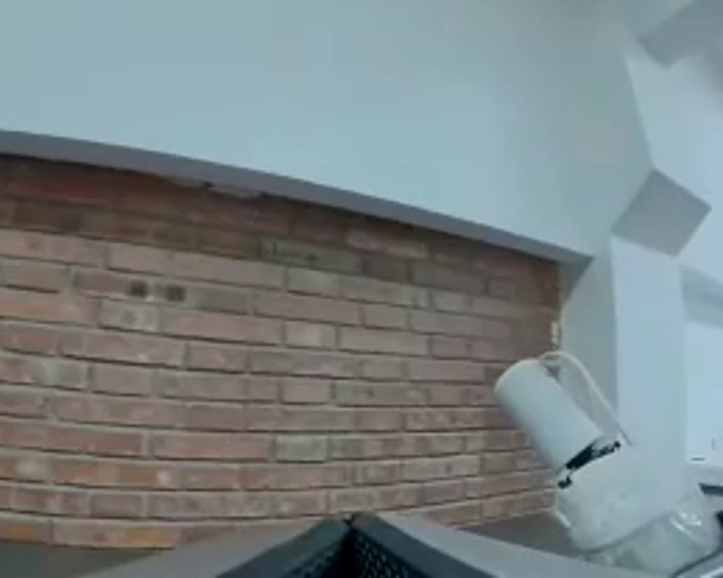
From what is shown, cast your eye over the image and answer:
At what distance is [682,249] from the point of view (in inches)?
50.24

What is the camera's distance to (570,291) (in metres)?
1.250

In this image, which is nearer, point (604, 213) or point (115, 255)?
point (115, 255)

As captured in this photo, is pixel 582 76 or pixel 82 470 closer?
pixel 82 470

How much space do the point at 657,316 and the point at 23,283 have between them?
1653 mm

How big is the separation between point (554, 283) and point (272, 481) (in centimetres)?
101.5

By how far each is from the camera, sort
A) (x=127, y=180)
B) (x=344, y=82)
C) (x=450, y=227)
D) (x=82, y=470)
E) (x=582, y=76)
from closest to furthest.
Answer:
1. (x=82, y=470)
2. (x=127, y=180)
3. (x=344, y=82)
4. (x=450, y=227)
5. (x=582, y=76)

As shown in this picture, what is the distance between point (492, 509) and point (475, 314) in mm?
543

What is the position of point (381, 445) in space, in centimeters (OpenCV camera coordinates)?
(4.6, 36.4, 94.4)

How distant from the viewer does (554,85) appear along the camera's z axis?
48.32 inches

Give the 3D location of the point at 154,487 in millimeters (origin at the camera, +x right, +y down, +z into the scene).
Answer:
(-401, 386, 726)

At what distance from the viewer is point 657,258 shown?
4.032ft

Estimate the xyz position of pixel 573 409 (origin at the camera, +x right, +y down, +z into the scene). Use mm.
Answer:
(118, 66, 217)

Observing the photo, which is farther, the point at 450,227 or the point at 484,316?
the point at 484,316

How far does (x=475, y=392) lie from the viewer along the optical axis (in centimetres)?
108.3

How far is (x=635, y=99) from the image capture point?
1.063m

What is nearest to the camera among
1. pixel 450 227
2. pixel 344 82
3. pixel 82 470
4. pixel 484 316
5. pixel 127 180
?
pixel 82 470

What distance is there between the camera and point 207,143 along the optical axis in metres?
0.746

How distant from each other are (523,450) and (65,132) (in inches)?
52.65

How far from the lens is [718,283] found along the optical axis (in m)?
1.501

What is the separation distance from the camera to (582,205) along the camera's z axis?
118.6 cm

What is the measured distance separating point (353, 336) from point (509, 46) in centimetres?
100.0

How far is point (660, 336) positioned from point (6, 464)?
1.698m
